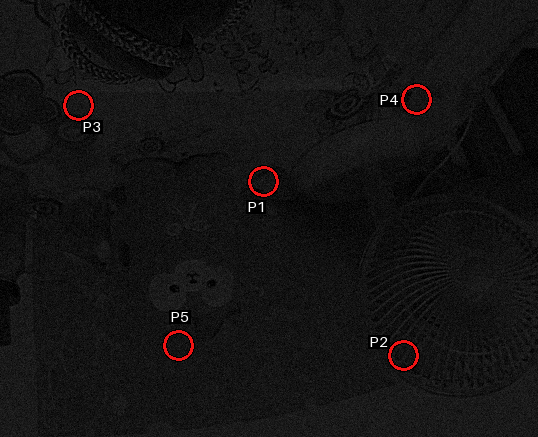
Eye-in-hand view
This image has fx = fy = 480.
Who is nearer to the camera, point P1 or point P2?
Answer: point P2
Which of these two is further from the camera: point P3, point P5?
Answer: point P5
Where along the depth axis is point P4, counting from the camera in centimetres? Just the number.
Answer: 50.4
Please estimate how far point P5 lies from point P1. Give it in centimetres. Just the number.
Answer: 22.7
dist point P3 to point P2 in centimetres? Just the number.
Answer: 36.5
